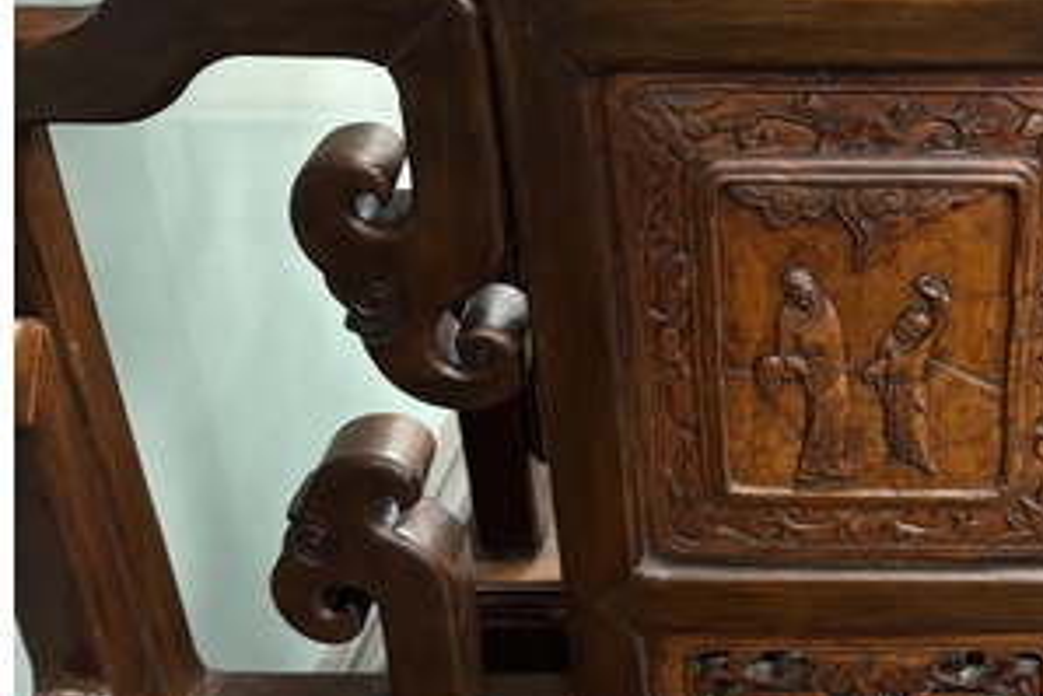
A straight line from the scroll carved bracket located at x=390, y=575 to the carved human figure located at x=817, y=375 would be 19.3 cm long.
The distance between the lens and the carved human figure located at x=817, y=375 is 104.9 cm.
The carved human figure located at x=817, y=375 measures 3.4 cm across.
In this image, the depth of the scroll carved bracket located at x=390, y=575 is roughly 110.9 cm.
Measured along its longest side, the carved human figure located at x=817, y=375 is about 7.9 cm.
